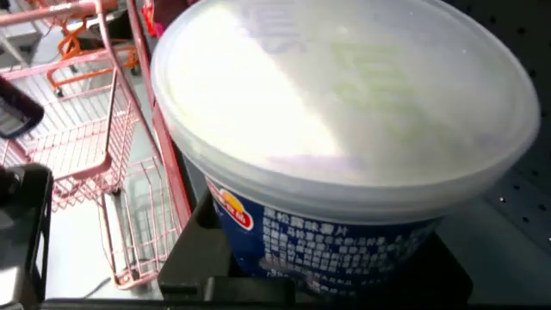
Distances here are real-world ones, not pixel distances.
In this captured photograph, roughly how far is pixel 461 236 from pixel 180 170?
315mm

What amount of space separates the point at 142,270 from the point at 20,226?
758mm

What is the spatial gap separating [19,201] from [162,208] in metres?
0.821

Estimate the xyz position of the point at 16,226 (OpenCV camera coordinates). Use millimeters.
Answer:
(-394, 107, 430)

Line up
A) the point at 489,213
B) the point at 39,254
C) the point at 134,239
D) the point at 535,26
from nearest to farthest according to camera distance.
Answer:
1. the point at 535,26
2. the point at 489,213
3. the point at 39,254
4. the point at 134,239

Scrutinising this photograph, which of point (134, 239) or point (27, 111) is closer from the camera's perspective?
point (27, 111)

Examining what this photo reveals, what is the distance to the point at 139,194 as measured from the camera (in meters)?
1.318

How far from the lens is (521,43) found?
0.775 feet

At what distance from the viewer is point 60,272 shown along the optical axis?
3.809ft

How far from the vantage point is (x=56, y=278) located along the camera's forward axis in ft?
3.775

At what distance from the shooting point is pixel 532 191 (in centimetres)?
26.1

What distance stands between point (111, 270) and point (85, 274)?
0.483 feet

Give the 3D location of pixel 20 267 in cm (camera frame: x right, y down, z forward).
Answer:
(-35.8, 15.6, 39.6)

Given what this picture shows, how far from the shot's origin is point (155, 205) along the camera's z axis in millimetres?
1272

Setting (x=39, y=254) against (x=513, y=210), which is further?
(x=39, y=254)

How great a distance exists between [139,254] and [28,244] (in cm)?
79.4

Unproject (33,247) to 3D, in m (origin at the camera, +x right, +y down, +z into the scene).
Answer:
(-0.358, 0.136, 0.417)

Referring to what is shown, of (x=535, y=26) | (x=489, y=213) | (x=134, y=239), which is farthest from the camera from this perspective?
(x=134, y=239)

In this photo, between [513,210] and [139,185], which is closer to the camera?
[513,210]

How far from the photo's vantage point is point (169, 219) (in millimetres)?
1220

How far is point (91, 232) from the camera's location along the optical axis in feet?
4.072

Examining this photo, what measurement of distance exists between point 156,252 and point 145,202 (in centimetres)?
25.7

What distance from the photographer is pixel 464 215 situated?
0.958ft
